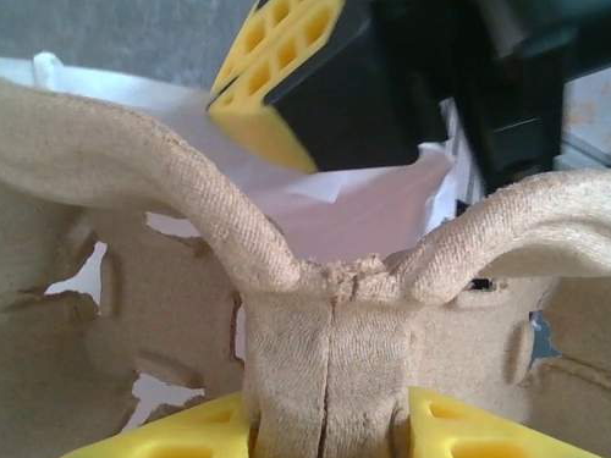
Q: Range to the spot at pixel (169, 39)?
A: ~53.5 centimeters
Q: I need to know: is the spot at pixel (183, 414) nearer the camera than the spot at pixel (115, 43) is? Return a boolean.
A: True
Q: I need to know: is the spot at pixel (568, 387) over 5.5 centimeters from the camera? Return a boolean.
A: True
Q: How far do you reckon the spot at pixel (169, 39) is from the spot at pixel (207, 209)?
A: ~53.2 centimeters
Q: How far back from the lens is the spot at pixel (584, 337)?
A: ~12.4 centimeters
